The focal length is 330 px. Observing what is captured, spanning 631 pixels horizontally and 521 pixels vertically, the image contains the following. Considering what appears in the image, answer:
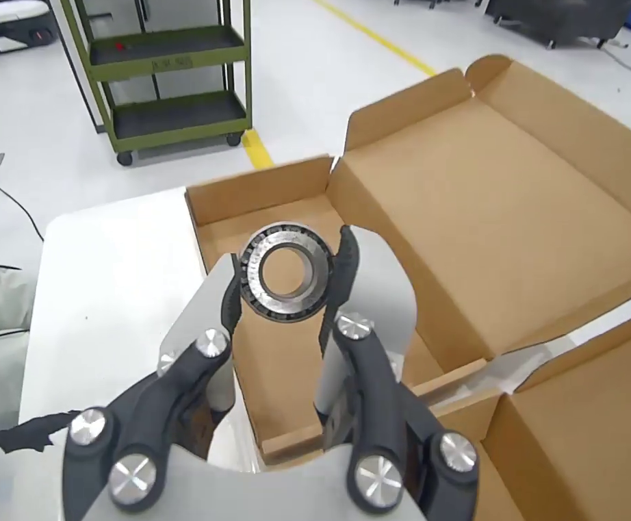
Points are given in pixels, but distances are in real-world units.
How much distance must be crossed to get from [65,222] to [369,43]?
229.2cm

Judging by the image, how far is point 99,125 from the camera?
1499mm

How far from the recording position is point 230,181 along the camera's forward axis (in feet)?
1.359

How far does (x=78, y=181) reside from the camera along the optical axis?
1.303m

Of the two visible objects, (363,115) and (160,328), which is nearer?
(160,328)

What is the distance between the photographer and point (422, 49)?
2083 mm

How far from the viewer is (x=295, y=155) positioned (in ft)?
4.629

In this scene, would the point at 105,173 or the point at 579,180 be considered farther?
the point at 105,173

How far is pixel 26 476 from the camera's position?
0.257 meters

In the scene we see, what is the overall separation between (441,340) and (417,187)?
173mm

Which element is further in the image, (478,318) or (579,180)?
(579,180)

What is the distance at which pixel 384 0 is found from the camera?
269.6cm

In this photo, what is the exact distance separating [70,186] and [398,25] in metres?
2.399

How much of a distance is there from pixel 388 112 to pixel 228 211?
0.821 ft

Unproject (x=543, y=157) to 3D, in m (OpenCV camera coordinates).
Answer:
(0.247, -0.112, 0.371)

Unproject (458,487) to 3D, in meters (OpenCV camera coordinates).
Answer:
(0.028, 0.045, 0.067)

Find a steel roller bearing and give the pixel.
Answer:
[285,278]

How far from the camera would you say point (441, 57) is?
2.021m
